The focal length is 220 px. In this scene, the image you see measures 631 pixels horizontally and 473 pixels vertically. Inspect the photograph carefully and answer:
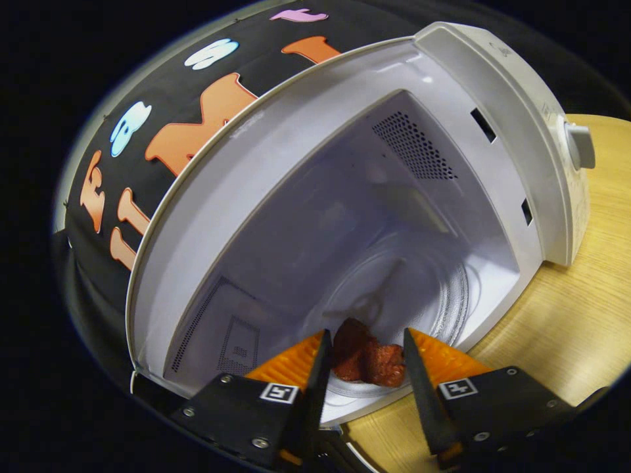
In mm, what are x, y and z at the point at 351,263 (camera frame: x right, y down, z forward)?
(53, 45, 310)

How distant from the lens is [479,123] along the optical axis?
71 mm

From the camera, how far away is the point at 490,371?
0.05 m

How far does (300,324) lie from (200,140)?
1.852 ft

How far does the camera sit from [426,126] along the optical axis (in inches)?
3.20

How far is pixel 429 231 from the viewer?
21.7cm

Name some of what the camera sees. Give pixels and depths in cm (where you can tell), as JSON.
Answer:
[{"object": "open microwave", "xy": [493, 99]}, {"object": "food", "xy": [369, 360], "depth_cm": 14.6}]

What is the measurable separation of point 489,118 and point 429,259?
0.17 meters

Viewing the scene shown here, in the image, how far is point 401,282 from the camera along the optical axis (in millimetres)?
217

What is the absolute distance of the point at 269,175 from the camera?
7.2 centimetres

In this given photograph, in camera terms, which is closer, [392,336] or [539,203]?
[539,203]

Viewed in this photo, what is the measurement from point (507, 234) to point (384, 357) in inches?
5.49

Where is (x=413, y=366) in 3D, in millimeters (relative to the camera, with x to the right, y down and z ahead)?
(49, 82, 87)

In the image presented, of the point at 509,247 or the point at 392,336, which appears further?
the point at 392,336

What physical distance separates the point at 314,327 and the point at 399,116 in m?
0.29

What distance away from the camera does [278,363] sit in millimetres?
96

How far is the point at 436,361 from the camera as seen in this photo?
0.262 feet

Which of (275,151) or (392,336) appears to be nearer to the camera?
(275,151)
